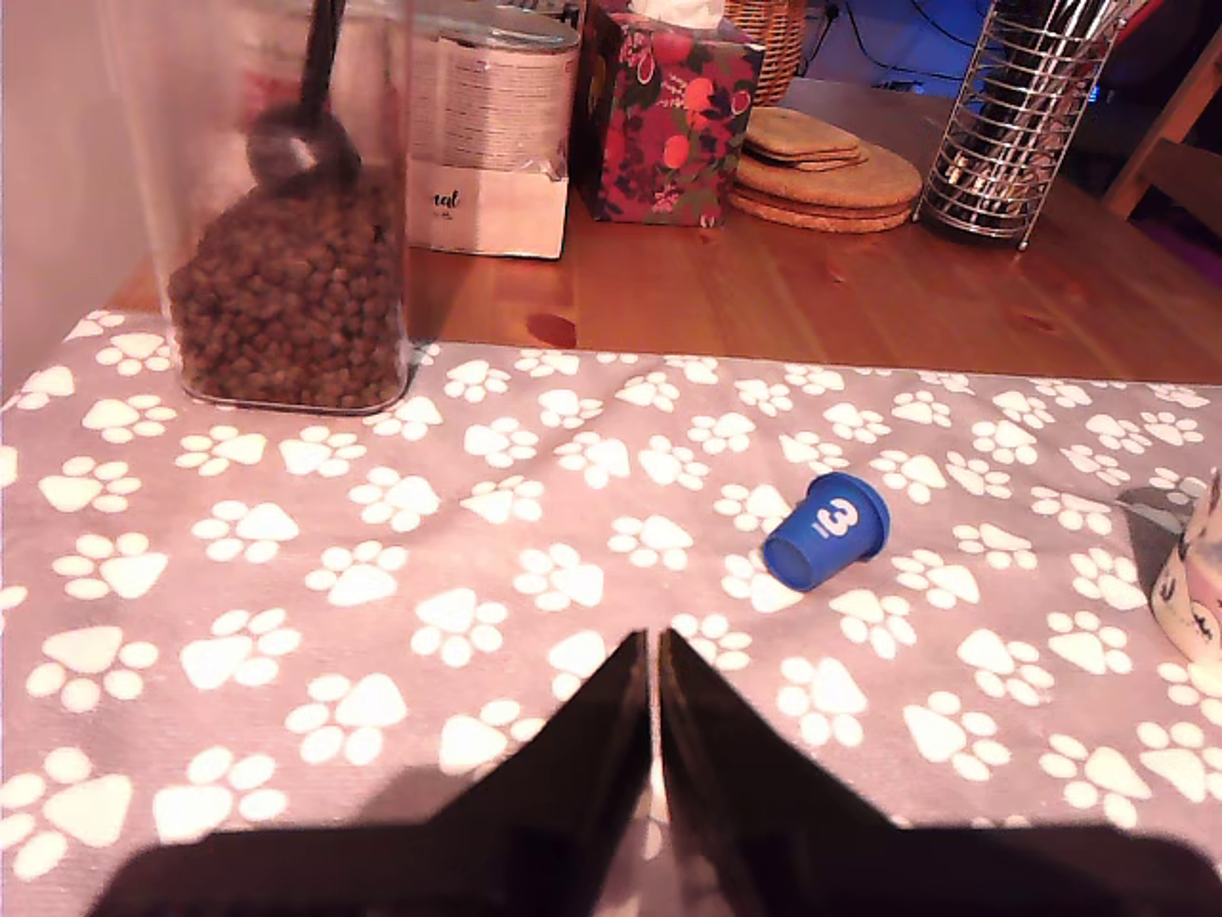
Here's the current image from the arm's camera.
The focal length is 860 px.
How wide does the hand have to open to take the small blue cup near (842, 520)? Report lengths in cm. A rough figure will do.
Around 3 cm.
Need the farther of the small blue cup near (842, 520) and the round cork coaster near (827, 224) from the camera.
The round cork coaster.
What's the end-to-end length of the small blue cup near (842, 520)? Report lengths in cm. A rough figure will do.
Around 4 cm.
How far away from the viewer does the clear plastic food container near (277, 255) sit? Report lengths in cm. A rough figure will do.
Around 28 cm.
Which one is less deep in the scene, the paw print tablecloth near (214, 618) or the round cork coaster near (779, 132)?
The paw print tablecloth.
